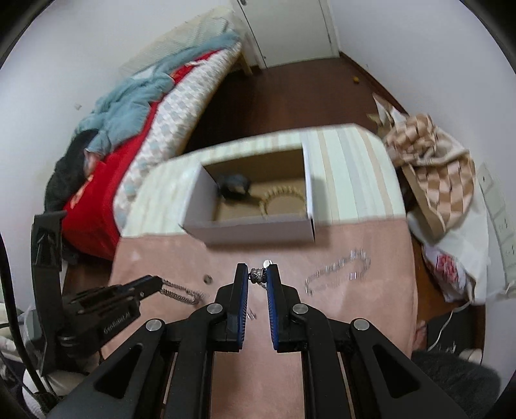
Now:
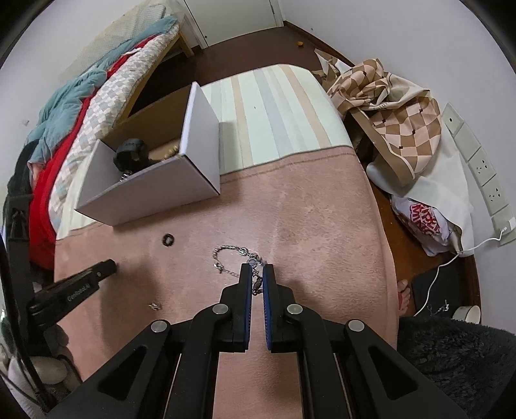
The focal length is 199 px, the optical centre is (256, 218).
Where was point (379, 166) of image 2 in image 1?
[417, 216]
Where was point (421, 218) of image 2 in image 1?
[444, 268]
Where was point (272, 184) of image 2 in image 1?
[352, 239]
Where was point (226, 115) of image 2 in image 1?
[316, 170]
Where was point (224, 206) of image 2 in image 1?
[317, 249]
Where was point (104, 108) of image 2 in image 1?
[175, 118]
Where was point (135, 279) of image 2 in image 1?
hidden
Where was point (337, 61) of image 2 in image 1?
[392, 109]
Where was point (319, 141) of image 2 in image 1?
[385, 209]
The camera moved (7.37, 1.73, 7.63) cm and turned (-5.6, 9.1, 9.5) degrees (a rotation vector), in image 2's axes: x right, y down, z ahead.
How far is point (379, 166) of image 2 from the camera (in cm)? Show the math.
Match in image 1: (417, 216)
Lens distortion: too large to triangulate
Depth ≈ 51.4 cm
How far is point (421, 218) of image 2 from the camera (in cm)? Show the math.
Match in image 1: (444, 268)
Lens distortion: too large to triangulate
Depth ≈ 36.6 cm
